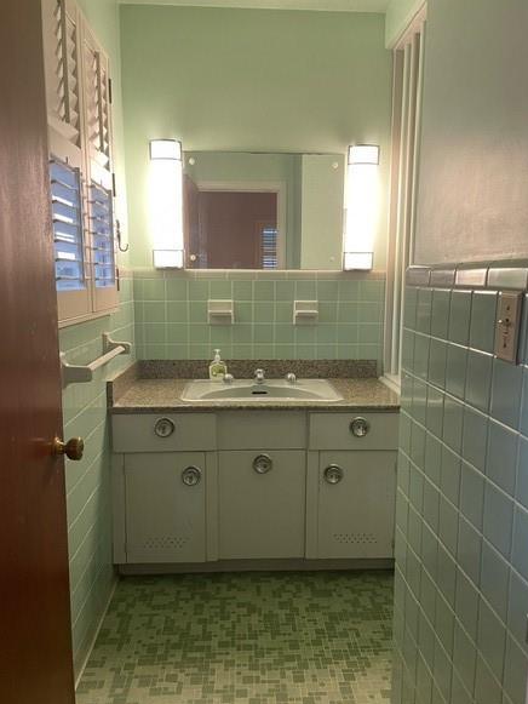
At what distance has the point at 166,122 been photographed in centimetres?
255

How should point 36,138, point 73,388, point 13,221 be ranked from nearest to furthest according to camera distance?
point 13,221, point 36,138, point 73,388

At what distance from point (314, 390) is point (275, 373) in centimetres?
27

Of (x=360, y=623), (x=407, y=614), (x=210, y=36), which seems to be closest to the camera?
(x=407, y=614)

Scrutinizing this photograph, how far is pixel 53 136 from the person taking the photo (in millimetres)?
1405

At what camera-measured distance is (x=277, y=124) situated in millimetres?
2573

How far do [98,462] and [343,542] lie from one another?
1078 mm

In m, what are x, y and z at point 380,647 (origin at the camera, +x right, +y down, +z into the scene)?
(0.42, 1.06, 1.96)

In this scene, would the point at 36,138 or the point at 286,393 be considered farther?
the point at 286,393

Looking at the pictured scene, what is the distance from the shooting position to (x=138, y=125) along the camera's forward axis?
254cm

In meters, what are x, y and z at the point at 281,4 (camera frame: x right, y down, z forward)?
(0.08, -1.53, 2.44)

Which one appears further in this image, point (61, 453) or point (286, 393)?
point (286, 393)

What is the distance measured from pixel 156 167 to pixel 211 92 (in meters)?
0.42

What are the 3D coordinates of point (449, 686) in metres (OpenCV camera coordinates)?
(0.37, 0.67, 1.09)

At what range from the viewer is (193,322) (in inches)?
106

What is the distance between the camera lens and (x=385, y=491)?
7.60ft

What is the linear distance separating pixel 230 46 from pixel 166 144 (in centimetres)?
53

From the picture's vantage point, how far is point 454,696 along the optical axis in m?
1.06

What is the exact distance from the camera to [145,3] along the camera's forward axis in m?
2.44

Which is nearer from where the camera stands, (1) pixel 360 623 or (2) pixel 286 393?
(1) pixel 360 623

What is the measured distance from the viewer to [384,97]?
2.57 metres

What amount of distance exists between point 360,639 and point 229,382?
1.21 metres

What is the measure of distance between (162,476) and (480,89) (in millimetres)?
1806
